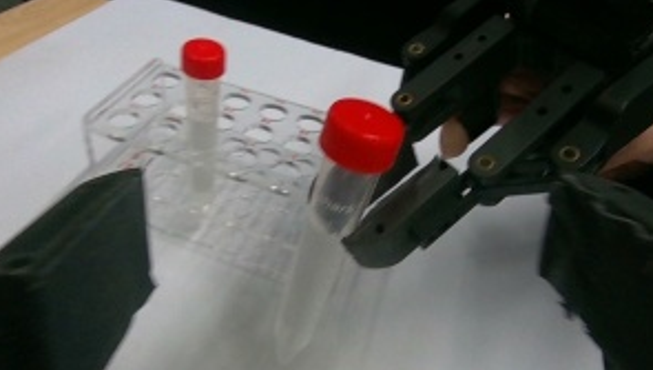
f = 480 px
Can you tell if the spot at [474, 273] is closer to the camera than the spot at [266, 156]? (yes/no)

no

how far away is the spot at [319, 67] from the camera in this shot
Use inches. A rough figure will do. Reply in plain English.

The distance from the camera to the spot at [319, 67] is 19 inches.

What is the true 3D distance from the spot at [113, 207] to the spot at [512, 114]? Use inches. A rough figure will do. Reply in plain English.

The segment joining the spot at [113, 207] and the spot at [512, 114] has a length of 7 inches.

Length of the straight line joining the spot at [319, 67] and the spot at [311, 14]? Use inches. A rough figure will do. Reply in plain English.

The vector from the spot at [319, 67] to the spot at [311, 14] has a length of 24 inches.

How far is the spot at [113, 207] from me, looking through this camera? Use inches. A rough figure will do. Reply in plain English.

The range from the camera to the spot at [113, 207] is 3 inches.

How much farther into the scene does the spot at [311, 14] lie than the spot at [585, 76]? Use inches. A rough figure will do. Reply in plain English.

The spot at [311, 14] is farther from the camera than the spot at [585, 76] by 34 inches.

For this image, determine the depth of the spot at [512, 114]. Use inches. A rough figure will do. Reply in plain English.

The spot at [512, 114] has a depth from the camera of 8 inches.

